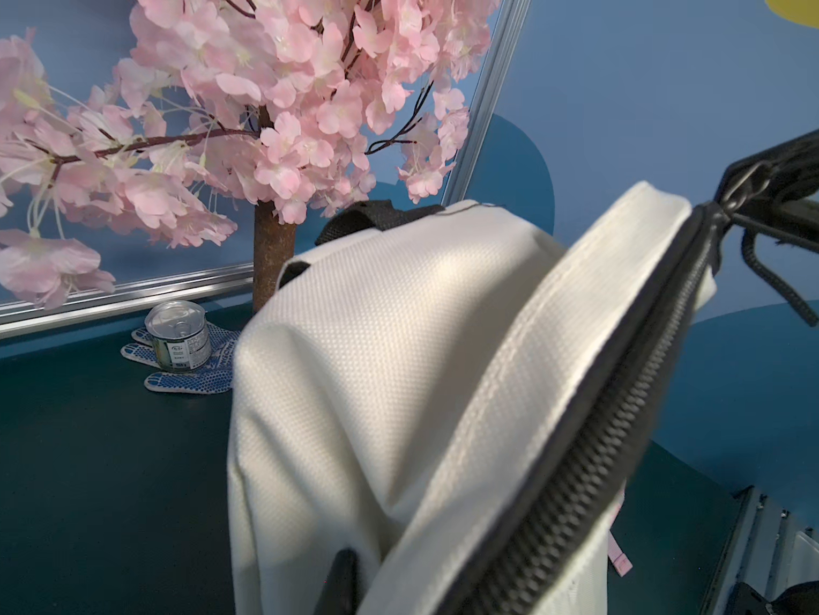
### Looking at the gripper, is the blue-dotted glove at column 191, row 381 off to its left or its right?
Left

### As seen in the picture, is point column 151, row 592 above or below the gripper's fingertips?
Below

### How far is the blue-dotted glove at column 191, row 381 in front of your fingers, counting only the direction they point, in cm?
33.0 cm

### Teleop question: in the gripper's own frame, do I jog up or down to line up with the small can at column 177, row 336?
Down

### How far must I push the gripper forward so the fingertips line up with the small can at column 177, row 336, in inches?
13.5 in

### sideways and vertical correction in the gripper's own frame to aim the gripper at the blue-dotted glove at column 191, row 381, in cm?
23.4 cm to the left and 16.6 cm down

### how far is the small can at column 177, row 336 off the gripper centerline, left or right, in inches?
9.6 in to the left

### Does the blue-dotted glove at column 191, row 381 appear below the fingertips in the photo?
No

